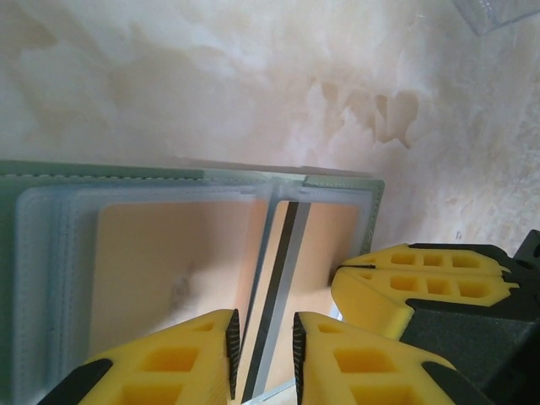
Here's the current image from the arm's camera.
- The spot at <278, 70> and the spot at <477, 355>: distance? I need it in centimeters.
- I'd say 11.5 cm.
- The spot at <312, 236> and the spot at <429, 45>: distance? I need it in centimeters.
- I'd say 11.2 cm.
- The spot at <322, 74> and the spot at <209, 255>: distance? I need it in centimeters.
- I'd say 7.6 cm.
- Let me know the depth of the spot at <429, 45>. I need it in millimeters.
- It's 161 mm away.
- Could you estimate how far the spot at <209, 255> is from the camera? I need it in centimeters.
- It's 10.9 cm away.
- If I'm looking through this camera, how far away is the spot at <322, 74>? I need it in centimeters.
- It's roughly 12.1 cm from the lens.
